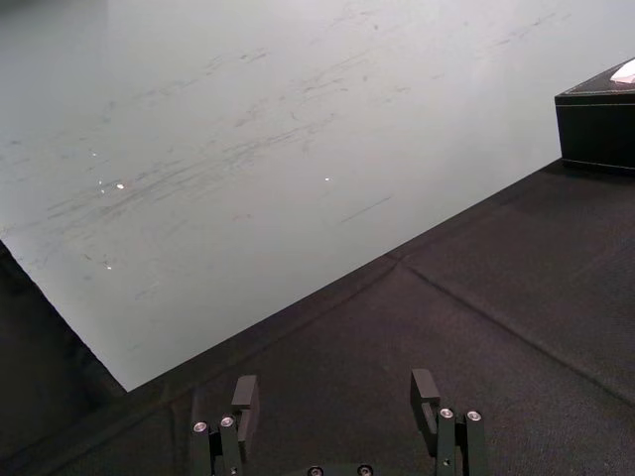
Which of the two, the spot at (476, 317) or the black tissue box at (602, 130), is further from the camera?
The black tissue box
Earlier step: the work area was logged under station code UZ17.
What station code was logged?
The logged station code was UZ17.
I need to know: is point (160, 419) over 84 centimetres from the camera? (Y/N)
N
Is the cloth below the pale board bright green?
No, the cloth is black or very dark, not bright green.
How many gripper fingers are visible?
Two gripper fingers are visible.
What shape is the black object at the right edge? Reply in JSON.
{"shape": "box"}
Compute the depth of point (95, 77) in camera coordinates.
57.0 centimetres
